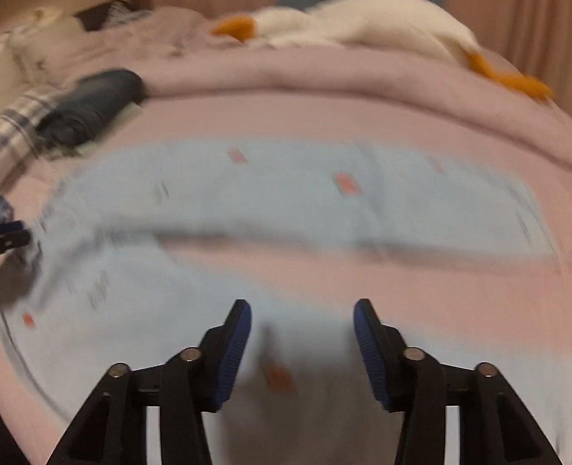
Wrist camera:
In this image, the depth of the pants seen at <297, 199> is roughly twenty-three centimetres.
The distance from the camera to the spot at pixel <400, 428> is ten centimetres.
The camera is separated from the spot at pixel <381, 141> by twenty-nine centimetres.
